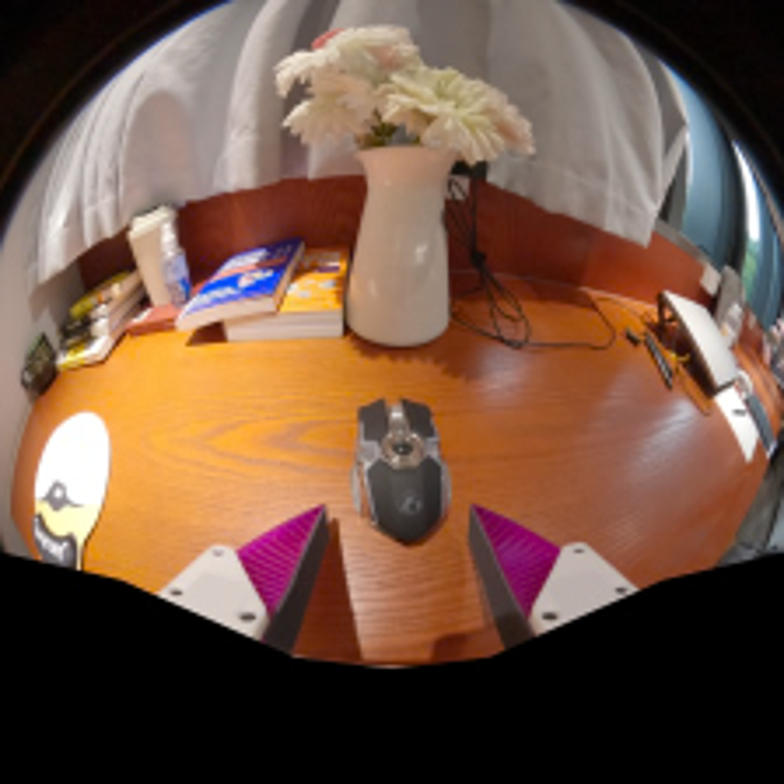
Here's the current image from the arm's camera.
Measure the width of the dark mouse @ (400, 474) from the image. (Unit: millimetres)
62
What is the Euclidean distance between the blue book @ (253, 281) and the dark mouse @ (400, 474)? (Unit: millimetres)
304
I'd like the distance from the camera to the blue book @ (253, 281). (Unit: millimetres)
343
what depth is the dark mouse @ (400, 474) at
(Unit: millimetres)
194
